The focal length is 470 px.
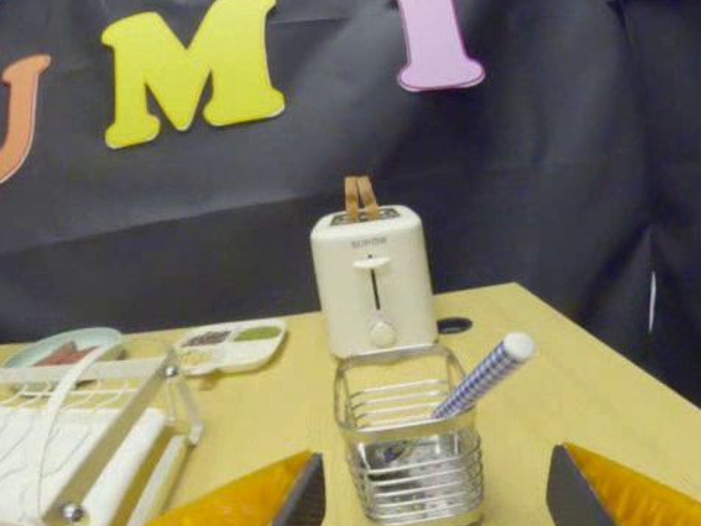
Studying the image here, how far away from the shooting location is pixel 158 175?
2.613ft

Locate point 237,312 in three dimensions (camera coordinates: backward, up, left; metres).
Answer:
(-0.835, -0.101, 0.206)

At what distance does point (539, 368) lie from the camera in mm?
441

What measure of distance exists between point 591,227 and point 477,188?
9.76 inches

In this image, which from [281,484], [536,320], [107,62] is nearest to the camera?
[281,484]

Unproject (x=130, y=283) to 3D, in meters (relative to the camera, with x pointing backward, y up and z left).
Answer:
(-0.818, -0.040, 0.417)

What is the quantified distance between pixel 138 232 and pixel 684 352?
106.2 centimetres

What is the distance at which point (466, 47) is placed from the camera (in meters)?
0.775

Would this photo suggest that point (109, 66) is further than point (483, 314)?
Yes

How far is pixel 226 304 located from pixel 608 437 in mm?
681

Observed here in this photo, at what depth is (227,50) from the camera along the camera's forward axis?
769 mm

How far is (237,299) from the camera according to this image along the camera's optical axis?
831mm

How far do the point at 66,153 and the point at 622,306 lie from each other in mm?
1180

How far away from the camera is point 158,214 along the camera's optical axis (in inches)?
31.70

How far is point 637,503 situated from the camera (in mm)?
87

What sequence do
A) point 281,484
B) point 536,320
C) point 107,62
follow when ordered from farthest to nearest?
1. point 107,62
2. point 536,320
3. point 281,484

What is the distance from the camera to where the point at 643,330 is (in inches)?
33.83

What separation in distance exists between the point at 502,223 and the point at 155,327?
68.3 centimetres

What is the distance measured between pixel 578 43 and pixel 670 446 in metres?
0.863

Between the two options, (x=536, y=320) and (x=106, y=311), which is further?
(x=106, y=311)

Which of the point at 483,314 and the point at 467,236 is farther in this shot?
the point at 467,236

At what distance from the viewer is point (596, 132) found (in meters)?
0.789

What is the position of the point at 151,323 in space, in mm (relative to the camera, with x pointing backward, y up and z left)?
(-829, -124, 381)
